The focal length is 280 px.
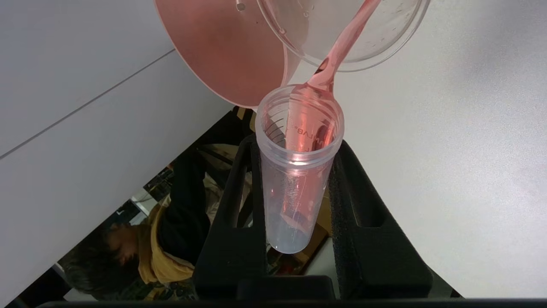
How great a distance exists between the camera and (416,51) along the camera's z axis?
21.0 cm

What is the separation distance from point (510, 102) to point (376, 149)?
130 mm

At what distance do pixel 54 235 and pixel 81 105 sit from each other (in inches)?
12.05

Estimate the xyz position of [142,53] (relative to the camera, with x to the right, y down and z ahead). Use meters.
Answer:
(-0.178, -0.136, 0.380)

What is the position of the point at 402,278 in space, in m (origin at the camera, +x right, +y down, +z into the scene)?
(0.031, 0.029, 0.064)

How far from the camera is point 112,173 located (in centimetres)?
52.8

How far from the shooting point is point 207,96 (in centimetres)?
65.6

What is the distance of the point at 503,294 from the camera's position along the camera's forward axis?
327mm

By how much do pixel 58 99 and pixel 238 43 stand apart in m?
0.221

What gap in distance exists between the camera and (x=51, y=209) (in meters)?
0.442

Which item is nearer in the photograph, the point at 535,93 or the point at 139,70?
the point at 535,93

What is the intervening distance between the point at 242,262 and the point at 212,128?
103.7 cm

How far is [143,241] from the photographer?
3.303 feet

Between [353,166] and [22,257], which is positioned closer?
[353,166]

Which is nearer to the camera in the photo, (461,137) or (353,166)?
(353,166)

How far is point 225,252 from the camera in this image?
7.3 centimetres

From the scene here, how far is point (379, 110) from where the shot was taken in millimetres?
270

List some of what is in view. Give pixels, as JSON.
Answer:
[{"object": "beaker", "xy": [376, 38]}]
